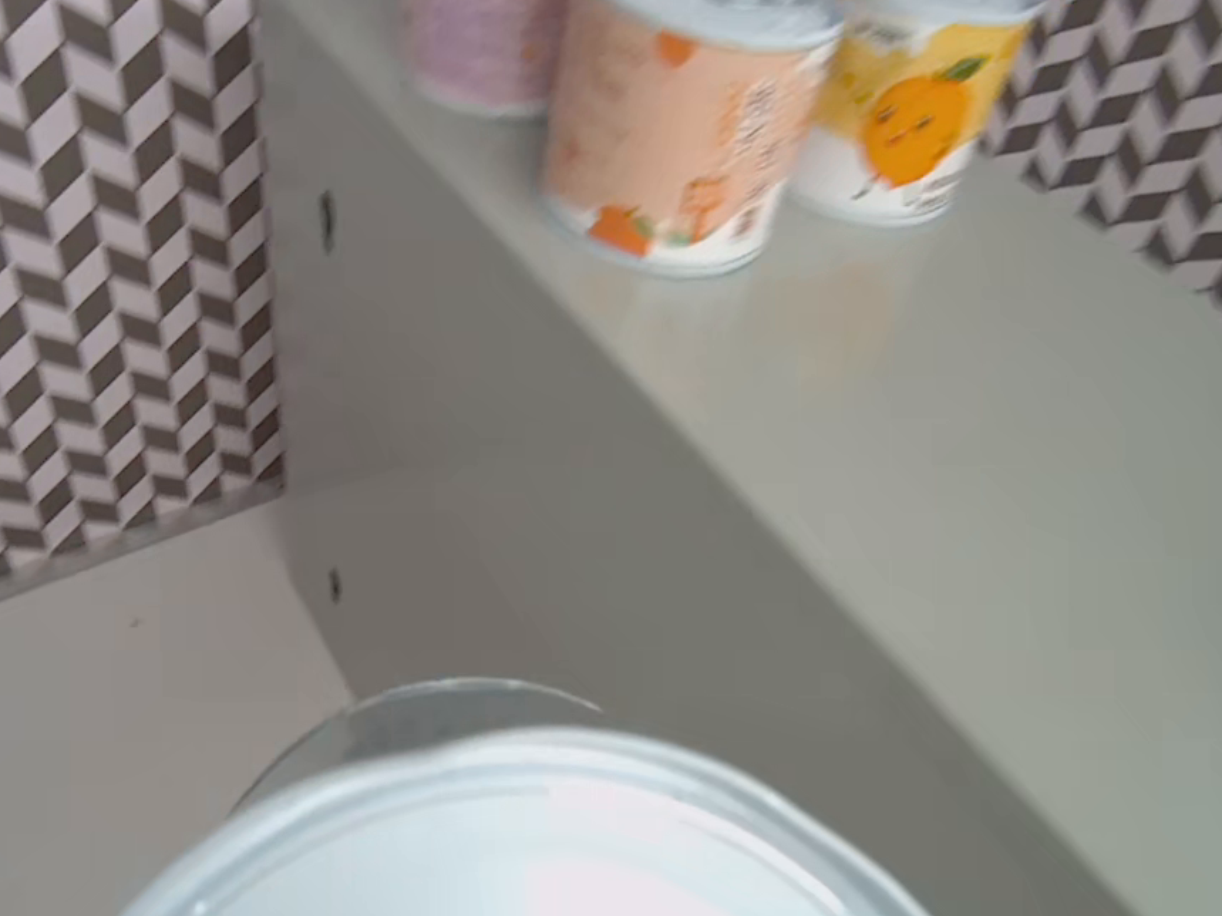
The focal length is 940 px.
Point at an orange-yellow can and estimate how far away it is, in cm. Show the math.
Pixel: (706, 24)
Edge pixels: (560, 57), (799, 141)
Size in pixels = √((799 − 560)² + (141 − 57)²) = 253 px
Actual size ≈ 7.0 cm
Distance from the camera = focal length × actual size / size in pixels = 940 × 7.0 / 253 = 26.0 cm
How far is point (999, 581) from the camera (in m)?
0.217
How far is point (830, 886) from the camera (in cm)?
7.4
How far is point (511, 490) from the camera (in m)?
0.327
